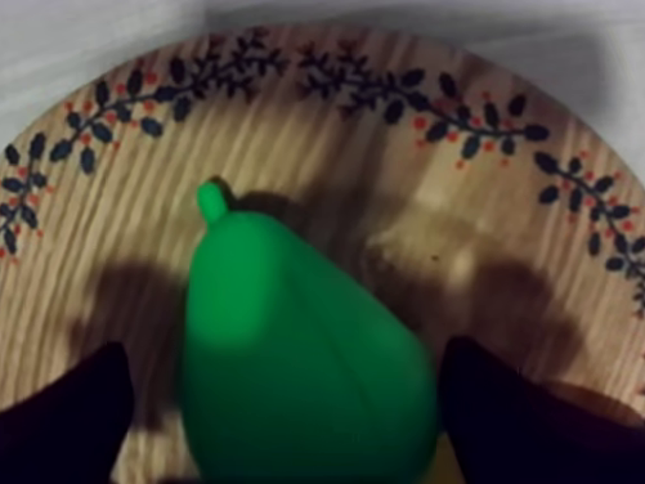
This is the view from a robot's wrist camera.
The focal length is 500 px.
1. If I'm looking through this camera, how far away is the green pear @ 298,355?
9.6 cm.
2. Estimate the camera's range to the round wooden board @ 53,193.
13.6 cm.
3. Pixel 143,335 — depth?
14.3 cm.
